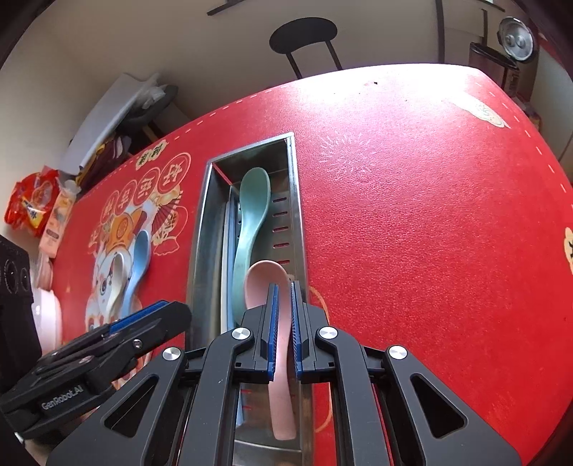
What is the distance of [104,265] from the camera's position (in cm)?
29.7

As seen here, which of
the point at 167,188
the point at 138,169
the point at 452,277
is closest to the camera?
the point at 452,277

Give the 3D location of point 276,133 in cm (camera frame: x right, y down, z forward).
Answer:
(-0.7, -13.3, 26.1)

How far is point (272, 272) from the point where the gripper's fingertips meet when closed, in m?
0.037

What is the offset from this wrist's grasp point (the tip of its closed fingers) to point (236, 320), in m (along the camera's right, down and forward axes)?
(-0.038, 0.030, 0.039)

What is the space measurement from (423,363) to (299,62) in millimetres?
1131

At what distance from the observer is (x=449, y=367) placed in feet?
0.352

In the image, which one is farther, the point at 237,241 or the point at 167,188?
the point at 167,188

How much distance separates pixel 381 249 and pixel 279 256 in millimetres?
86

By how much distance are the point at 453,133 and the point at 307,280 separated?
0.770ft

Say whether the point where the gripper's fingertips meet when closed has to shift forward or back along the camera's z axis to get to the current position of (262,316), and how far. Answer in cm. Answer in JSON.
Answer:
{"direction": "back", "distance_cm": 3.8}

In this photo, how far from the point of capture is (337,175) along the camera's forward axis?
0.204 meters

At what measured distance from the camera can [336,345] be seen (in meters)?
0.070

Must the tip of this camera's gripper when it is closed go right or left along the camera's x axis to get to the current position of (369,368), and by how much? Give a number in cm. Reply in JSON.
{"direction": "right", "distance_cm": 2.9}

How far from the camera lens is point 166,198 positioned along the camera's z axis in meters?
0.290

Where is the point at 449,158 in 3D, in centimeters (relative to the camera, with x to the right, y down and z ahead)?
(17.2, -8.2, 16.8)

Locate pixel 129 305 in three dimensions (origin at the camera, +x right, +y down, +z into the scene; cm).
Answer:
(-18.6, 8.2, 21.3)

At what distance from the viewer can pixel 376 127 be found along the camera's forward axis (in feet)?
0.698

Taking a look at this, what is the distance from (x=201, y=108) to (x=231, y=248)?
1.108 meters

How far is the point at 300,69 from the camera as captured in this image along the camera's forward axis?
0.824m

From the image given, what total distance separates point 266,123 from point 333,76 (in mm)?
147

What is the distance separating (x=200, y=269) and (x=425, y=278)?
0.180m

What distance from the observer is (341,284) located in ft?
0.540

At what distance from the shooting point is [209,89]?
881 mm

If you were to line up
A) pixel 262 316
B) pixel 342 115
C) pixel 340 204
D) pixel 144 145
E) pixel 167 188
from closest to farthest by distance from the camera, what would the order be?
pixel 262 316, pixel 340 204, pixel 342 115, pixel 167 188, pixel 144 145

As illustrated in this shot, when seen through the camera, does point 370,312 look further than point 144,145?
No

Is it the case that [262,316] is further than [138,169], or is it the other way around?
[138,169]
